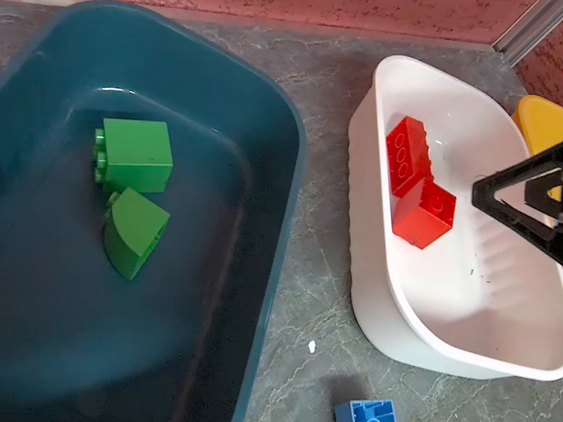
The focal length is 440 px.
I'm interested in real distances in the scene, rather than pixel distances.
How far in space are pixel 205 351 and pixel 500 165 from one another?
0.316m

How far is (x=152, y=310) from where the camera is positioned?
10.25 inches

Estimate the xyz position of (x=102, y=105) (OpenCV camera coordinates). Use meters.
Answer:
(-0.124, -0.069, 0.304)

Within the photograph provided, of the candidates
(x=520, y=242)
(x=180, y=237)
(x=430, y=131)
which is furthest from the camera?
(x=430, y=131)

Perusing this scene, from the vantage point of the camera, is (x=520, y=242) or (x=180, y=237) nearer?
(x=180, y=237)

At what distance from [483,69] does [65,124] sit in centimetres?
51.1

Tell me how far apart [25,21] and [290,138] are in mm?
210

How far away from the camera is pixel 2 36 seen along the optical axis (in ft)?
0.992

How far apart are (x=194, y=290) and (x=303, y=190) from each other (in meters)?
0.124

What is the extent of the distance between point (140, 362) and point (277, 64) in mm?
273

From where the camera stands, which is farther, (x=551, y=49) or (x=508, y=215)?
(x=551, y=49)

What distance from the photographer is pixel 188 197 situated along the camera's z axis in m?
0.303

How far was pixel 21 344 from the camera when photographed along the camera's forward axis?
0.225 meters

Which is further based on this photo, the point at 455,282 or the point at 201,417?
the point at 455,282

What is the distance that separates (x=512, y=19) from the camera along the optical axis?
63.2 cm

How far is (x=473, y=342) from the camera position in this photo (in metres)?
0.353

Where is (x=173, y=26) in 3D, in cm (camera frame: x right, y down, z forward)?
(-7.0, -11.2, 28.2)

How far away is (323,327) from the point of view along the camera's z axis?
1.009 feet

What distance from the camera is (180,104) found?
0.321m

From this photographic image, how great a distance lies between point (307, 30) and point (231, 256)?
284 millimetres

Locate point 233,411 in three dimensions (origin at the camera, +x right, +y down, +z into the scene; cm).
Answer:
(-2.1, 8.1, 19.3)

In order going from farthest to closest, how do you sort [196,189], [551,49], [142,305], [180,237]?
[551,49] > [196,189] > [180,237] > [142,305]

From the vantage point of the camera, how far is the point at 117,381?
0.236 m
